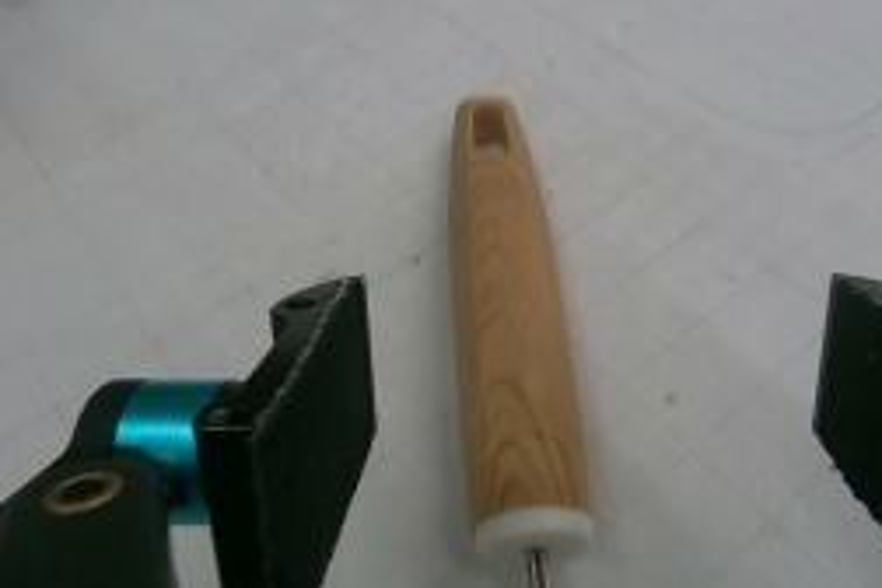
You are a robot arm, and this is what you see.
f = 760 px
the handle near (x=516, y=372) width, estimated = 2.1 centimetres
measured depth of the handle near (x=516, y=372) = 14.0 centimetres
